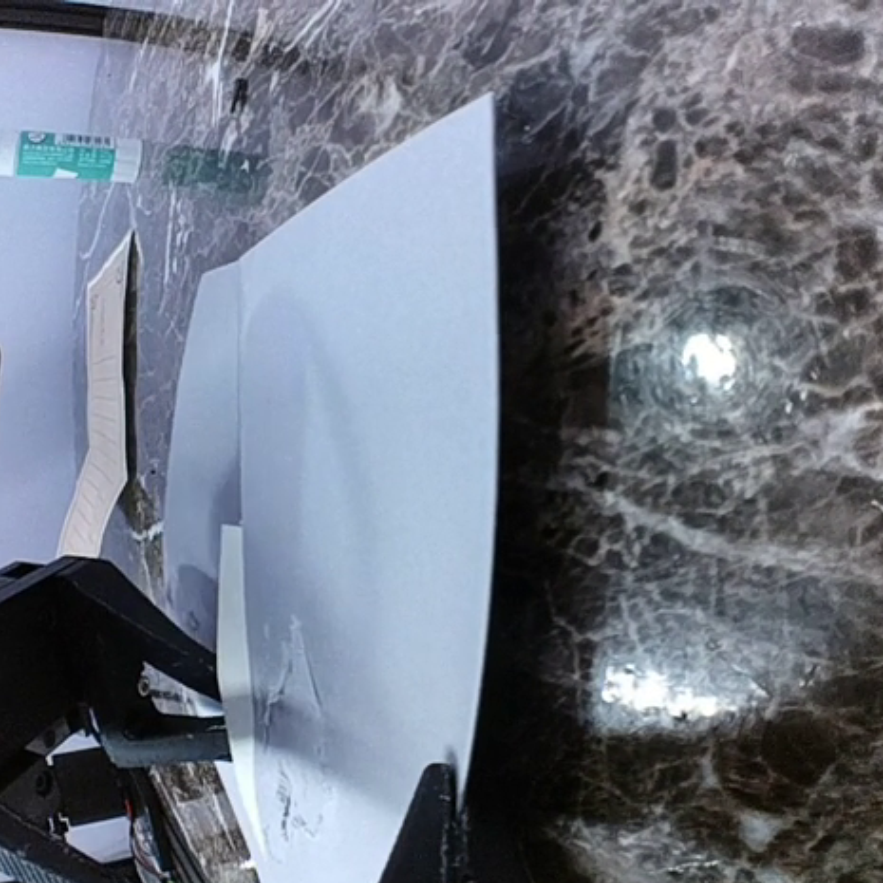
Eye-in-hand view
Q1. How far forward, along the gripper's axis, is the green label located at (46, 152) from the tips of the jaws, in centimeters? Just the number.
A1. 22.7

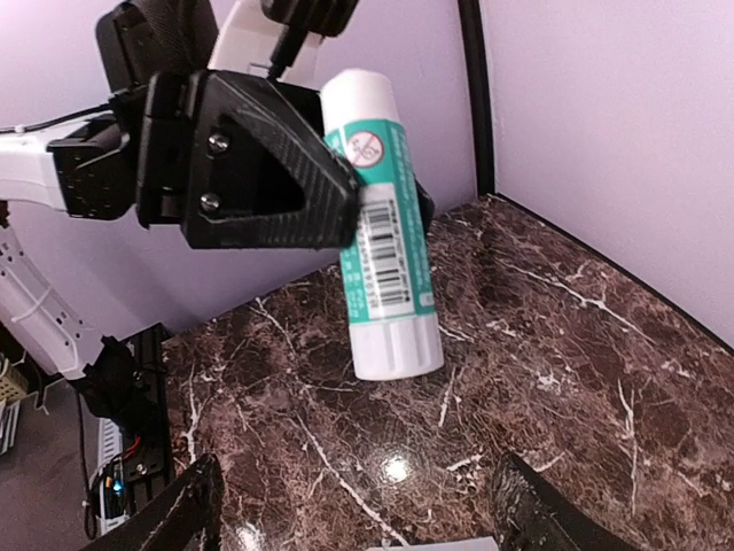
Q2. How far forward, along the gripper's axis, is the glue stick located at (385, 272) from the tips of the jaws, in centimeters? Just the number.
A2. 2.2

